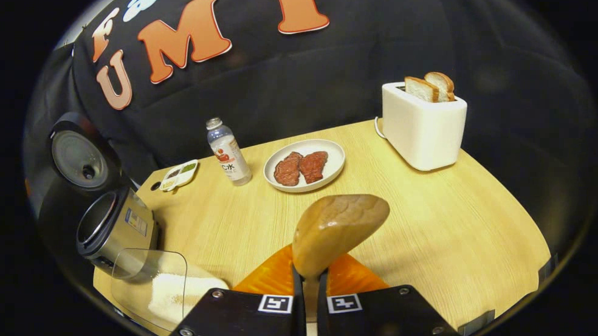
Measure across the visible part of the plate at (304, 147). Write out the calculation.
True size ~ 18.8 cm
Opposite edges: (264, 176), (344, 156)
Size in the image = sqrt((344 - 264)**2 + (176 - 156)**2) = 82 px
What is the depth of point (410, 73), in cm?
51.4
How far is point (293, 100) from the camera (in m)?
0.576
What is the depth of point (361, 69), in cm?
51.8
